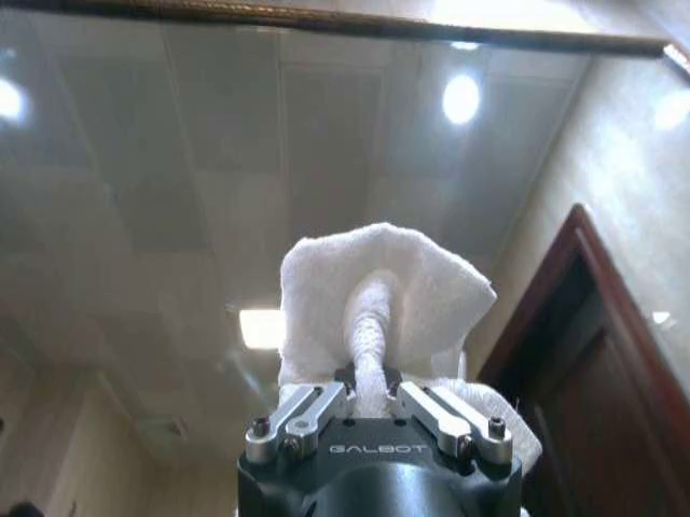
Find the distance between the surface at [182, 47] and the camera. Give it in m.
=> Roughly 0.857 m.
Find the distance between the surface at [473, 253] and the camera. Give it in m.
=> Roughly 1.370 m.
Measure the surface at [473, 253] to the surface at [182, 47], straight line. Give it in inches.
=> ~43.4 in
